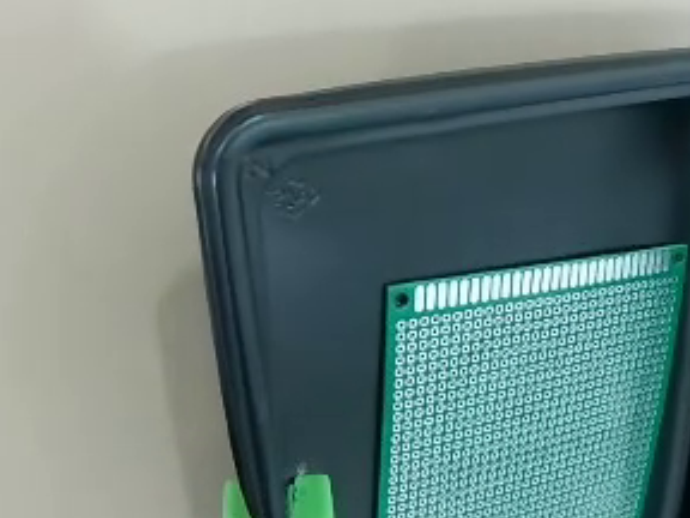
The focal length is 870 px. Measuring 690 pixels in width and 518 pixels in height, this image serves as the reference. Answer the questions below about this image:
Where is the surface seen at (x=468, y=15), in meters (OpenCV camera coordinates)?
(0.024, -0.047, 0.161)

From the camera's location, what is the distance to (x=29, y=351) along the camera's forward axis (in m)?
0.149

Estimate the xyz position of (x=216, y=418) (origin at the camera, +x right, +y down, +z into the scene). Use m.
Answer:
(-0.025, 0.031, 0.166)

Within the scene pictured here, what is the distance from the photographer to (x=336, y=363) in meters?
0.153

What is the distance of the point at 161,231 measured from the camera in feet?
0.499

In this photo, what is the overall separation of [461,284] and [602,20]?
0.066 m

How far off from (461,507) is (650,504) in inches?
2.13

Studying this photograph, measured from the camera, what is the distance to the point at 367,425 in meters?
0.160

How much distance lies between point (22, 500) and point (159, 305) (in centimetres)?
4.8

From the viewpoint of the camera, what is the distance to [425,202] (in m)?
0.149

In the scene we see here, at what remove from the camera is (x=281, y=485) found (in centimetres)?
12.9

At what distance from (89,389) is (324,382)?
4.4 centimetres

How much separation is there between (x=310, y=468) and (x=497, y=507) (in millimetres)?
45

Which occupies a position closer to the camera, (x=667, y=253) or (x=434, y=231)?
(x=434, y=231)

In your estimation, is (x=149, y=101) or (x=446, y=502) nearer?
(x=149, y=101)

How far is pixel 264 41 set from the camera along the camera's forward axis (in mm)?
149

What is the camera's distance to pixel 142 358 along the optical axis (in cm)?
15.7

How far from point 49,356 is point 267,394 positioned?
0.050 m

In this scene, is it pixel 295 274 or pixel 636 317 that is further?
pixel 636 317

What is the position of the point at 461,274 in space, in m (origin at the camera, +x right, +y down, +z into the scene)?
(0.021, 0.003, 0.156)

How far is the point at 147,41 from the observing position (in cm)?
14.2
